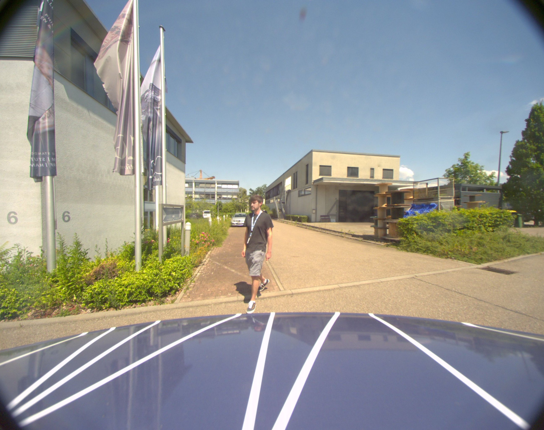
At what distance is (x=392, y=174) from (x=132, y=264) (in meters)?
29.6

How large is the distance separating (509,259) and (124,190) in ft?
51.6

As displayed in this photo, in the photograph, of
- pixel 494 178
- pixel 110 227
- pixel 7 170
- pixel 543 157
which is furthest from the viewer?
pixel 494 178

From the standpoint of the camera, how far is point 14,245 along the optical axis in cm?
591

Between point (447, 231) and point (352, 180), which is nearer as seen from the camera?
point (447, 231)

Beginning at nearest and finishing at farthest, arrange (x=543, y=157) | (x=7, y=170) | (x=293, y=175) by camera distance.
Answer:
(x=7, y=170), (x=543, y=157), (x=293, y=175)

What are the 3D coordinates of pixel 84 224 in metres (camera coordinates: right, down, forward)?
(-7.51, 0.30, 7.62)

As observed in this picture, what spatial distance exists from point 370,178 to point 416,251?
828 inches

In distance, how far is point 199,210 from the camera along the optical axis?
154 feet

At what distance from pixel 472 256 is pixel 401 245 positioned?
210 centimetres

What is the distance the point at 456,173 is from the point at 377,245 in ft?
74.6

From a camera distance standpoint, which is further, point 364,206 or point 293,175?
point 293,175

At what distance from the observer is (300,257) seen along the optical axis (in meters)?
6.84

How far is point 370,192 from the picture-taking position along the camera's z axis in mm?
25834

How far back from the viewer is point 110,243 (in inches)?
354

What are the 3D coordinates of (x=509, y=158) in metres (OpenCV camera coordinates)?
(19.44, -4.84, 15.72)

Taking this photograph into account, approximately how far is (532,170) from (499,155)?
4.09 meters

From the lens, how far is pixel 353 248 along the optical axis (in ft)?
27.7

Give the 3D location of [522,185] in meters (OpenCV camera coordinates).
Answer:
(18.73, -2.36, 14.36)

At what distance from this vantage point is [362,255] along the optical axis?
7065 mm

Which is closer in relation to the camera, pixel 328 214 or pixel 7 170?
pixel 7 170

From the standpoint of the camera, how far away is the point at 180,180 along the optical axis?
58.0ft

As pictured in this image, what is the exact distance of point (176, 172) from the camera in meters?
16.8
